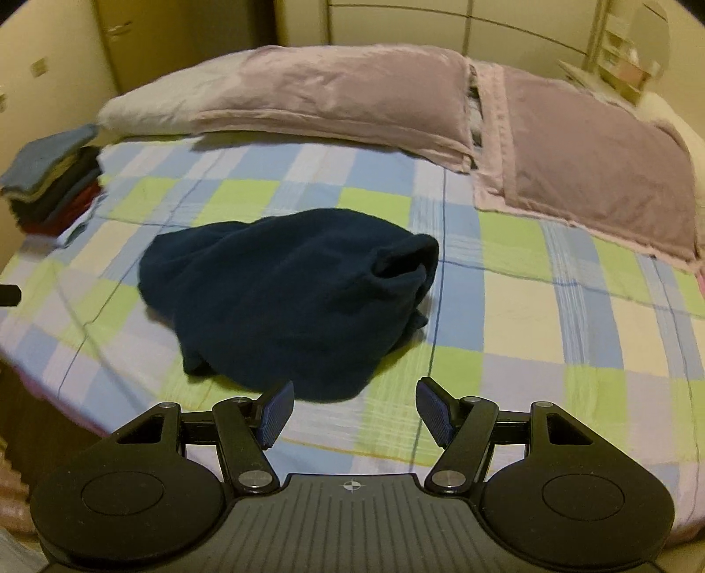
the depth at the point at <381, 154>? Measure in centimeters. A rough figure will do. 73 cm
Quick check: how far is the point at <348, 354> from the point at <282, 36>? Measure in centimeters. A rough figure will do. 227 cm
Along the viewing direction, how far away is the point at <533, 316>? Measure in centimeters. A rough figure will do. 47 cm
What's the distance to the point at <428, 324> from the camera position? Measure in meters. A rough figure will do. 0.46 m
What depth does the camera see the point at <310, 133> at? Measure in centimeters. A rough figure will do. 76 cm
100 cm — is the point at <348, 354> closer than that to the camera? yes
